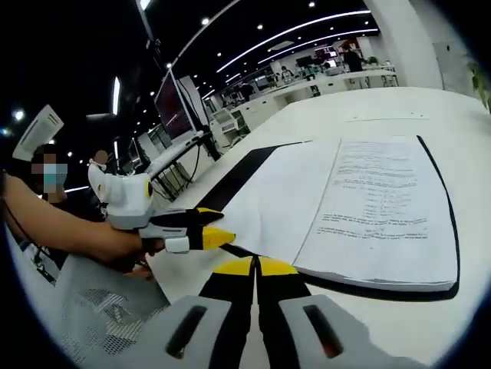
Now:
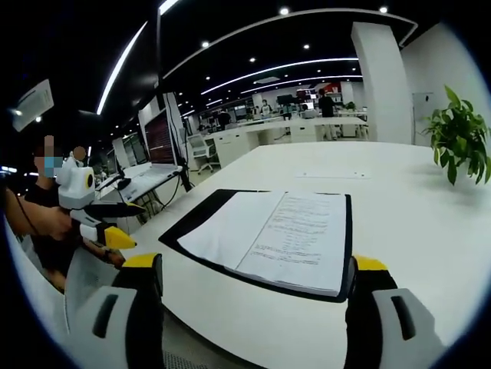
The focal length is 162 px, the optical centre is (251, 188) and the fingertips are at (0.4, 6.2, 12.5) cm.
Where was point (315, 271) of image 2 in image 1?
[427, 251]
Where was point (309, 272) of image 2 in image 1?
[419, 254]
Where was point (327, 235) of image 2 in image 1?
[422, 188]
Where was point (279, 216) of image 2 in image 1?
[346, 166]
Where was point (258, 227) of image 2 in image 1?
[320, 185]
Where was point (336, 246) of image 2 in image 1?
[438, 204]
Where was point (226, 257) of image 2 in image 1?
[276, 243]
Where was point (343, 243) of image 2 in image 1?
[445, 198]
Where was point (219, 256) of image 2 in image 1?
[262, 240]
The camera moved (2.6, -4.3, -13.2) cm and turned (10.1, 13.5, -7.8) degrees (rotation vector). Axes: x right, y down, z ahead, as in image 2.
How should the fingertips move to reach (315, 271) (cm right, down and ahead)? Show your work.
Same point in image 1: (427, 251)
Lens distortion: too large to triangulate
Depth by eye ≈ 22.5 cm
Right of the camera ≈ 10.4 cm
Down from the camera ≈ 13.6 cm
Offset = (right, down, depth) - fingertips = (10.4, 13.6, 22.5) - (0.4, 6.2, 12.5) = (10.0, 7.4, 10.0) cm
If I closed now, would that point be between the fingertips? no
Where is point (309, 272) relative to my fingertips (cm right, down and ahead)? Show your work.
Same point in image 1: (419, 254)
Lens distortion: too large to triangulate
Depth by eye ≈ 22.8 cm
Right of the camera ≈ 9.4 cm
Down from the camera ≈ 13.7 cm
Offset = (right, down, depth) - fingertips = (9.4, 13.7, 22.8) - (0.4, 6.2, 12.5) = (9.0, 7.5, 10.3) cm
If I closed now, would that point be between the fingertips? no
